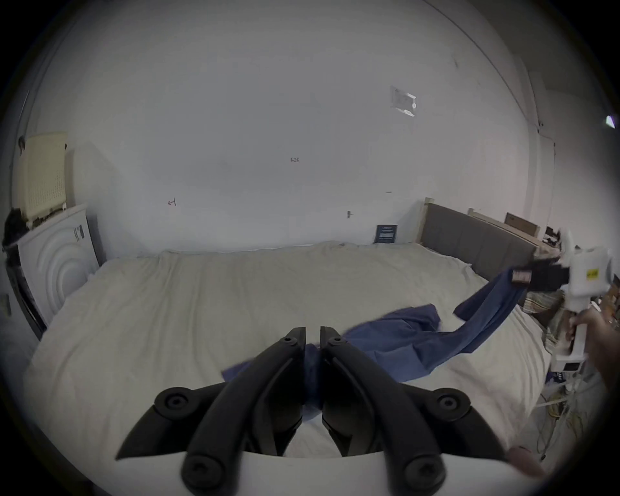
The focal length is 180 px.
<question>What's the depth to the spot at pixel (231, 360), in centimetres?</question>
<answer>33.3</answer>
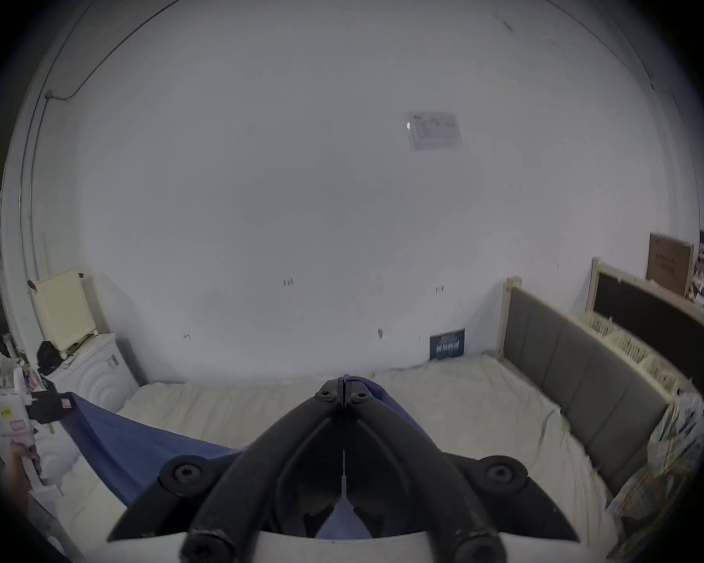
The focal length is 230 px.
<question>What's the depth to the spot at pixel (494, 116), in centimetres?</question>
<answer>68.4</answer>
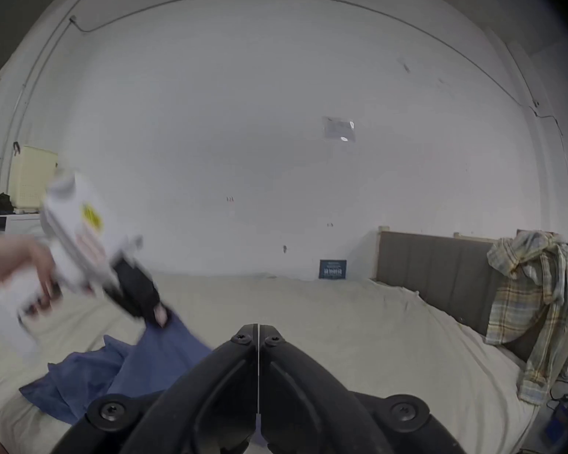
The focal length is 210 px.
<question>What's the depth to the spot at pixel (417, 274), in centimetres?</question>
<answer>80.8</answer>
